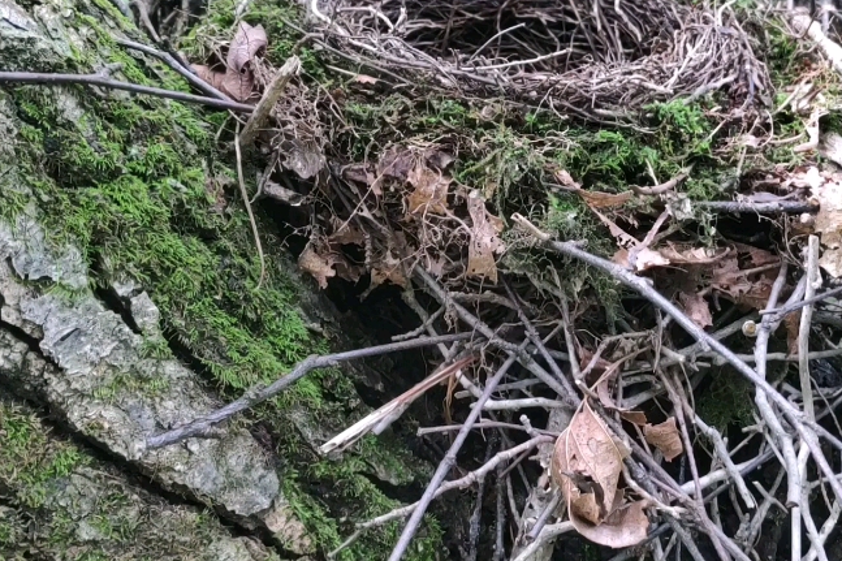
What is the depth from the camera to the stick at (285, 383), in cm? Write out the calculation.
Edges: (144, 448), (463, 334)
Physical size across the line of sight ≈ 13.5 cm
Size in the image = sqrt((463 - 144)^2 + (448 - 334)^2) = 339 px
Focal length ≈ 1040 px
Depth = focal length * physical size / size in the image = 1040 * 13.5 / 339 = 41.4 cm
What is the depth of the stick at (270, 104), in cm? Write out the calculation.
Edges: (296, 55), (241, 146)
Physical size across the line of sight ≈ 4.6 cm
Size in the image = sqrt((296 - 241)^2 + (146 - 55)^2) = 106 px
Depth = focal length * physical size / size in the image = 1040 * 4.6 / 106 = 45.1 cm
